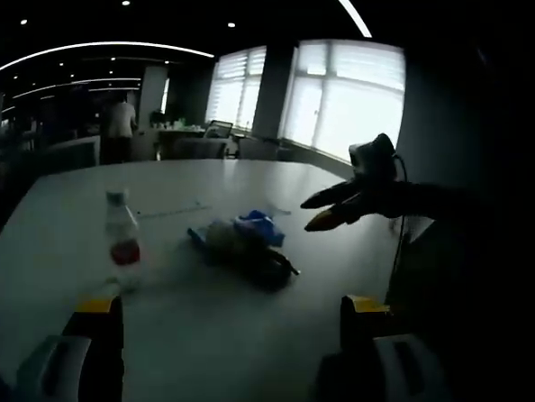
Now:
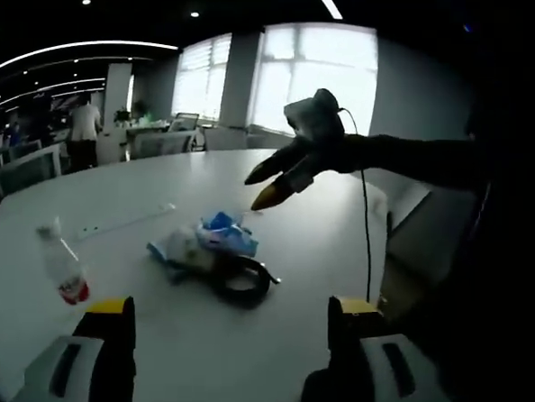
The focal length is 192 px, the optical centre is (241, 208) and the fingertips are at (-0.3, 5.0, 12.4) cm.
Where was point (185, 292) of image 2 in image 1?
[217, 273]
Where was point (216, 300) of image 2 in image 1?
[243, 283]
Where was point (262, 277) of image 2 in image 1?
[285, 268]
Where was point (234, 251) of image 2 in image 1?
[265, 240]
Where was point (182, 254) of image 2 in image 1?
[220, 239]
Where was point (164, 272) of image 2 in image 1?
[200, 255]
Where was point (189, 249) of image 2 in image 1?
[228, 235]
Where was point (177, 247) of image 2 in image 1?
[217, 233]
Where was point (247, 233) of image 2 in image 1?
[277, 227]
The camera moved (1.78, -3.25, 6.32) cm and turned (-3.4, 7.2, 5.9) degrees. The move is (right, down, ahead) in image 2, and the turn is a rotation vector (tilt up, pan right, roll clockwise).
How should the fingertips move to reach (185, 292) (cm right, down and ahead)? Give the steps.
In image 1: (217, 273)
Lens distortion: too large to triangulate
Depth ≈ 30.0 cm
Right of the camera ≈ -9.6 cm
Down from the camera ≈ 14.6 cm
Offset = (right, down, depth) - fingertips = (-9.6, 14.6, 30.0) - (-0.3, 5.0, 12.4) = (-9.3, 9.6, 17.6) cm
Between the fingers? no
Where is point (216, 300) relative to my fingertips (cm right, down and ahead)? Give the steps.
In image 1: (243, 283)
Lens distortion: too large to triangulate
Depth ≈ 29.5 cm
Right of the camera ≈ -4.1 cm
Down from the camera ≈ 15.5 cm
Offset = (right, down, depth) - fingertips = (-4.1, 15.5, 29.5) - (-0.3, 5.0, 12.4) = (-3.8, 10.5, 17.1) cm
Between the fingers? no
